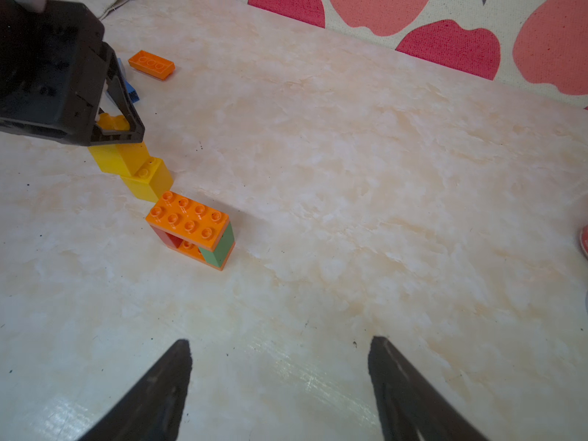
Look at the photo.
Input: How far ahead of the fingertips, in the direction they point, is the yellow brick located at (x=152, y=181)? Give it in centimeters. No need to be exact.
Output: 18 cm.
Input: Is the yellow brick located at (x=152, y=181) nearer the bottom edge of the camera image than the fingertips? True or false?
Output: False.
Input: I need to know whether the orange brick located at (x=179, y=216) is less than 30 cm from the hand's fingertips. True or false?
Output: True.
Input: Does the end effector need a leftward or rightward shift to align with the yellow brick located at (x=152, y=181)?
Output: Left.
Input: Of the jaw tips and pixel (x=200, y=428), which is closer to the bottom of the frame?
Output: Pixel (x=200, y=428).
